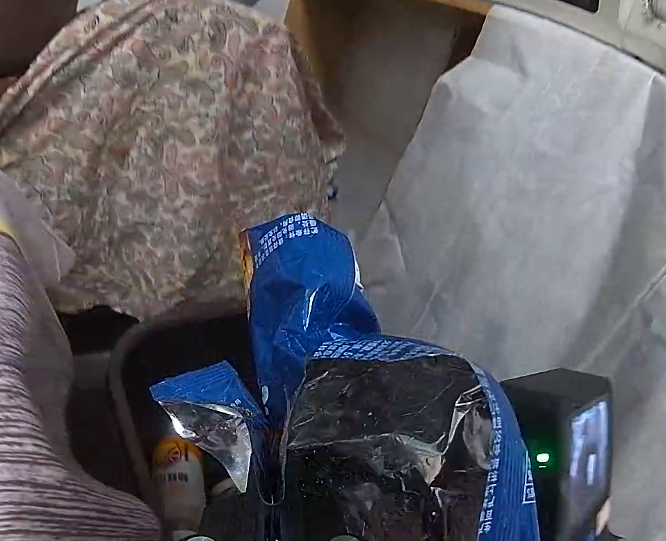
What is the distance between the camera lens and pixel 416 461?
4.47 inches

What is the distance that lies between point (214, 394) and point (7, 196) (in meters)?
0.188

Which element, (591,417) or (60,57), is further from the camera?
(60,57)

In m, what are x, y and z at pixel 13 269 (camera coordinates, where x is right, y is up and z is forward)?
(-0.136, 0.007, 0.147)

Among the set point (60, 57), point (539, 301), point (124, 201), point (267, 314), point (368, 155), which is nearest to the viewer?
point (267, 314)

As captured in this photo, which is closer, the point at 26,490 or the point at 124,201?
the point at 26,490

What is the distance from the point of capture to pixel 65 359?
19.0 cm

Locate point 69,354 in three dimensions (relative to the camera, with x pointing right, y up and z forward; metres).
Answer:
(-0.149, -0.043, 0.207)

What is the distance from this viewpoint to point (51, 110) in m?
0.427

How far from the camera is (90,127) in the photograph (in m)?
0.459

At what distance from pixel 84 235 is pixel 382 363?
1.881 feet

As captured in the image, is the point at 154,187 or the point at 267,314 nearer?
the point at 267,314

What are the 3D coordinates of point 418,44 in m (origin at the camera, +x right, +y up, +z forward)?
(0.187, 0.473, 0.788)

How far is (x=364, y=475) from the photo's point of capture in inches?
4.60

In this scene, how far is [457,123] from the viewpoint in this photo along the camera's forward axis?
0.428 meters

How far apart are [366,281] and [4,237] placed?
444mm

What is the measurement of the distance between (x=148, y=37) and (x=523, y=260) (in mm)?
482

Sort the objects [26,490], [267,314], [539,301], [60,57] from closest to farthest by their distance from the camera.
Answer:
[26,490]
[267,314]
[539,301]
[60,57]

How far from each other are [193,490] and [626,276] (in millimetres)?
476

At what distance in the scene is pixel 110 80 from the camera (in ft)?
1.441

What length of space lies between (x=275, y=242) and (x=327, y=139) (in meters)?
0.661

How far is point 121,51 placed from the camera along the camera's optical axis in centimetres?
42.9

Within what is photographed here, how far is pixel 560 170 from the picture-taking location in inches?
13.35
